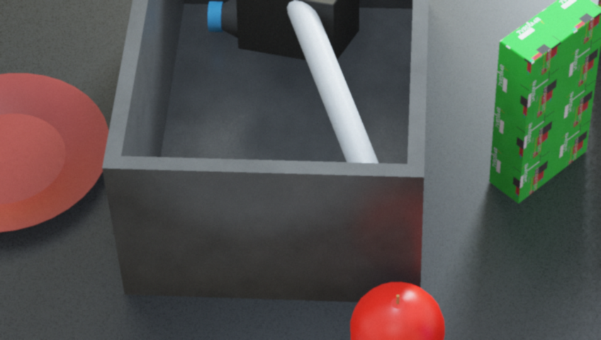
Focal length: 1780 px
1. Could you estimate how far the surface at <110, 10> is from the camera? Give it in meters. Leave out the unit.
1.81
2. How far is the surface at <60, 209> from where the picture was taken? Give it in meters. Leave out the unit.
1.62
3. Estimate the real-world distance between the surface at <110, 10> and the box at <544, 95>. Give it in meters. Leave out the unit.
0.50
